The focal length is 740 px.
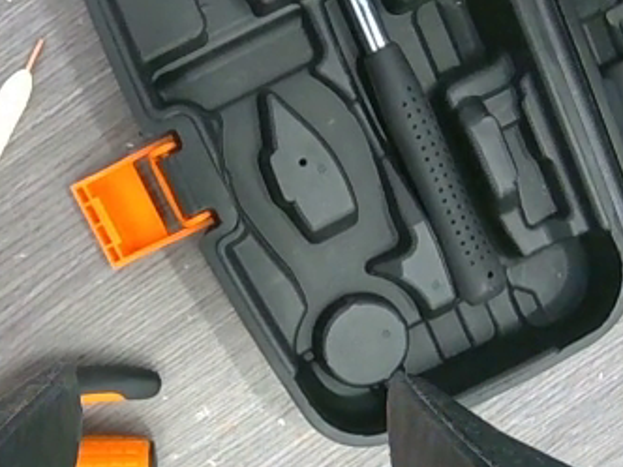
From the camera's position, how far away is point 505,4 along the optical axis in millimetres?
282

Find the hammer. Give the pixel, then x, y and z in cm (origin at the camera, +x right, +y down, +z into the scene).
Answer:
(430, 184), at (4.5, -1.8, 29.0)

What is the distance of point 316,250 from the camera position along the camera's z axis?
29.5 centimetres

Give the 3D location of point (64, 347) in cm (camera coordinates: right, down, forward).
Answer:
(-10.1, 4.7, 29.0)

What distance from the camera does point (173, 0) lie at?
0.858 ft

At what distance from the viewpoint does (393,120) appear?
287 millimetres

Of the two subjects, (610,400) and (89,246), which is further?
(610,400)

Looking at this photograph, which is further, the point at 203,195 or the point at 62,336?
the point at 62,336

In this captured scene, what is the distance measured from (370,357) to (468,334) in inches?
1.88

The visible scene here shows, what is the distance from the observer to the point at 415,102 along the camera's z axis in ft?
0.936

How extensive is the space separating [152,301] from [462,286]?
0.407 feet

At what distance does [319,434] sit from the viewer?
1.031ft

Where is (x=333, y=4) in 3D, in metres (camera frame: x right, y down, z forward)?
(0.007, -0.085, 0.286)

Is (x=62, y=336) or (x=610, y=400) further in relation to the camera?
(x=610, y=400)

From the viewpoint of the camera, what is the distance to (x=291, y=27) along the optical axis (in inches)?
11.28

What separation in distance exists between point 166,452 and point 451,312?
0.134m

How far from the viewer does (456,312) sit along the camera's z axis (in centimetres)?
31.4

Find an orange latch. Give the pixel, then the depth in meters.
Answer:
(134, 205), 0.285 meters
